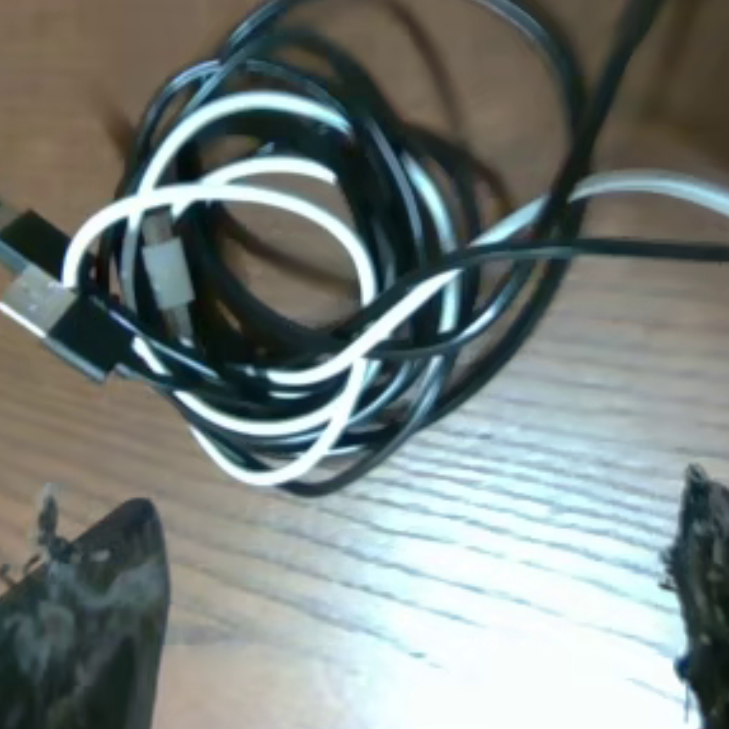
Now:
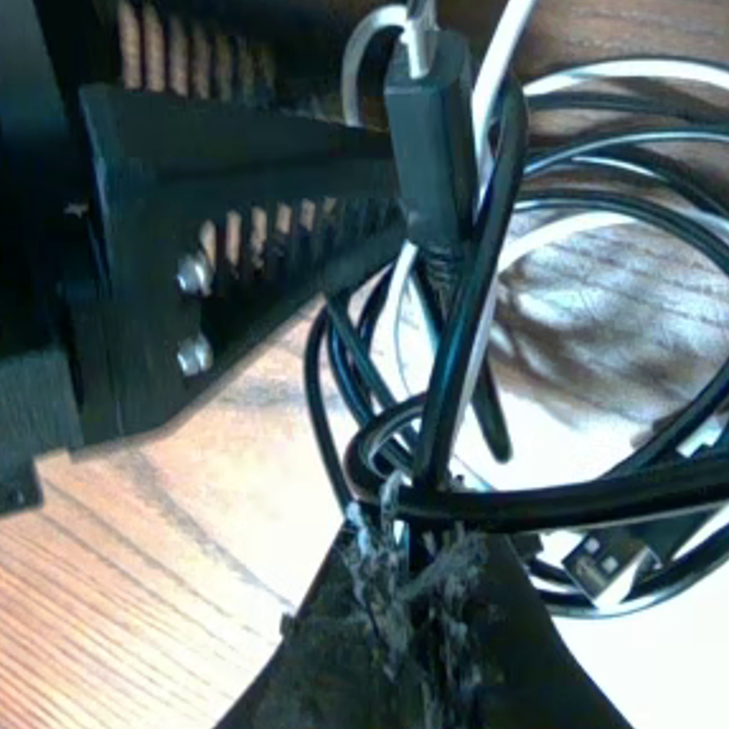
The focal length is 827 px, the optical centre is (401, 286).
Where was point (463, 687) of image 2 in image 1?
on the gripper
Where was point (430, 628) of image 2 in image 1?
on the gripper
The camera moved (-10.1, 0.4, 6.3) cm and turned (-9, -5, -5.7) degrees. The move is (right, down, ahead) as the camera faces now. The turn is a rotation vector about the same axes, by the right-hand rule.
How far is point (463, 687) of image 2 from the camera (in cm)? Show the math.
Match in image 1: it moves with the camera, so can't triangulate
Depth ≈ 5.7 cm
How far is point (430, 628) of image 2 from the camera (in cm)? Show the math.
Match in image 1: it moves with the camera, so can't triangulate
Depth ≈ 6.7 cm
